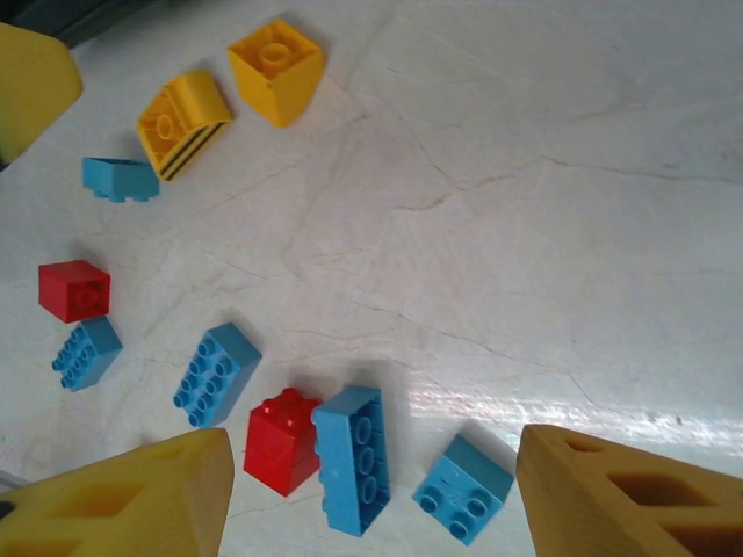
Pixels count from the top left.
Input: If the gripper drifted off the long blue lego at (x=350, y=422) and ended up over the small blue lego at (x=94, y=347), which way did it drift, left or right?
Output: Left.
Input: After rotating the image 360 degrees, does the red lego at (x=73, y=287) appear to the left of the long blue lego at (x=350, y=422)?
Output: Yes.
Input: Using the usual image convention with the origin at the top-left corner, which has a smaller row index: the red lego at (x=73, y=287) or the long blue lego at (x=350, y=422)?
Output: The red lego.
Input: Should someone push the small blue lego at (x=94, y=347) leftward, as the camera sees it, to bring it within the gripper's reach?
Output: No.
Input: If a crop mistakenly cut the red lego at (x=73, y=287) out of the photo, which half was kept, right or left?
Output: Right.
Input: A robot must accept the correct claim about distance to the camera. Which does it accept: the long blue lego at (x=350, y=422) is nearer or the small blue lego at (x=94, y=347) is nearer?
Output: The long blue lego is nearer.
